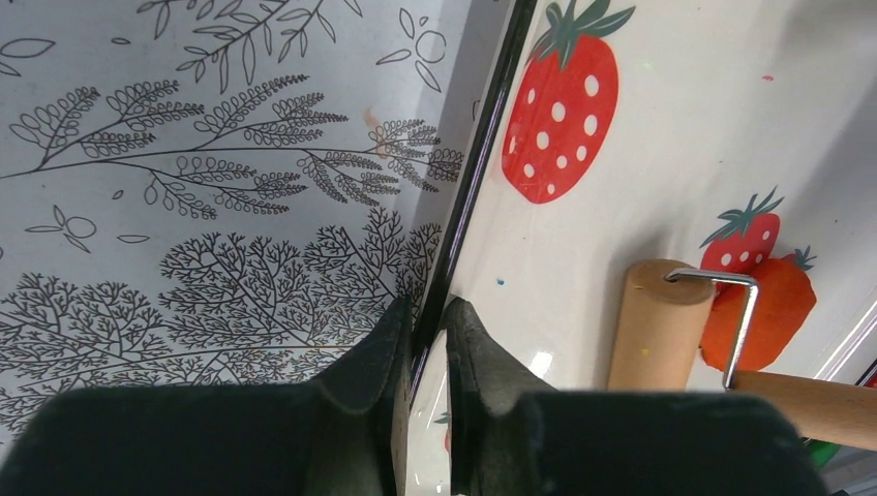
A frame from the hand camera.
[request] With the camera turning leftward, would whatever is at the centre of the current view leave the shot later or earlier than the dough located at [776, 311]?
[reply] later
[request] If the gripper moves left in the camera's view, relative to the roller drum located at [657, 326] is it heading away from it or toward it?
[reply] away from it
